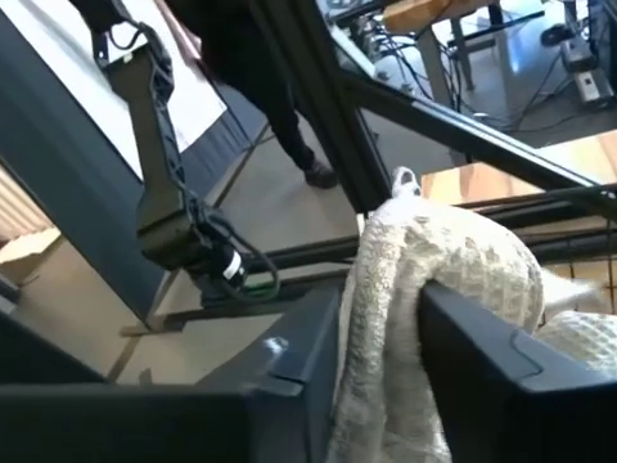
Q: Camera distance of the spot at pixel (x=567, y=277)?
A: Roughly 35.8 centimeters
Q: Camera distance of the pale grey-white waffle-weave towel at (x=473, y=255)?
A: Roughly 10.5 centimeters
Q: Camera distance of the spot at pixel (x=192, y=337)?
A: Roughly 200.2 centimeters
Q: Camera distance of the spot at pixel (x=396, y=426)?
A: Roughly 10.4 centimeters
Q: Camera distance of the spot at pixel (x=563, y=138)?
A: Roughly 134.1 centimeters
